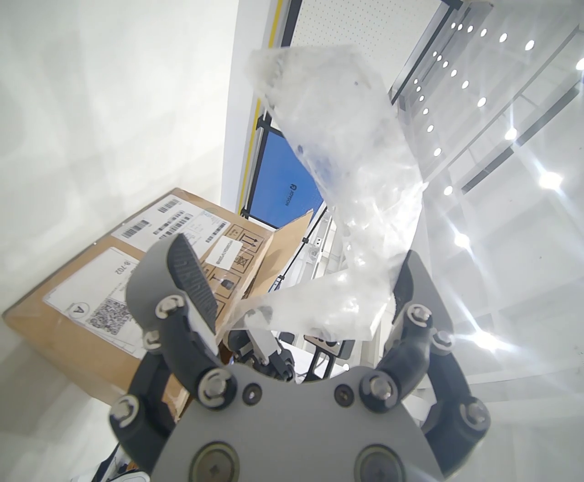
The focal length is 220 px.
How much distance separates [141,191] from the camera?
254 millimetres

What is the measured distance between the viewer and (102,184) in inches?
7.74

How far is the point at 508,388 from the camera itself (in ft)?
10.603

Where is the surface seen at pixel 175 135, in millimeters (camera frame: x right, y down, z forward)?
(-153, -131, 265)

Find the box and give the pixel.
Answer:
[54, 327]

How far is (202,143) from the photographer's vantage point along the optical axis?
1.086 feet

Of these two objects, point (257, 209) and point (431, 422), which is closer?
point (431, 422)

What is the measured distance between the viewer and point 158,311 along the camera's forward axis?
7.4 cm

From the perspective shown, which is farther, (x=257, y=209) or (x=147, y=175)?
(x=257, y=209)

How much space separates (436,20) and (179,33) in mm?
2192

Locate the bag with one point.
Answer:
(346,150)

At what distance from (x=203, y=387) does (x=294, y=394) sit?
25 millimetres

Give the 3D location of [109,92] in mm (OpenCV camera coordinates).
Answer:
(-151, -118, 161)

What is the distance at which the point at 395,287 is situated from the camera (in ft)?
0.378

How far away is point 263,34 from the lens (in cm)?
154.5

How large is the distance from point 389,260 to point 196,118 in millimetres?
310

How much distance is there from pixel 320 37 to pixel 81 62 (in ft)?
7.240

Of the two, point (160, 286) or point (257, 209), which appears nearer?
point (160, 286)

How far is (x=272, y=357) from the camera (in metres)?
0.222
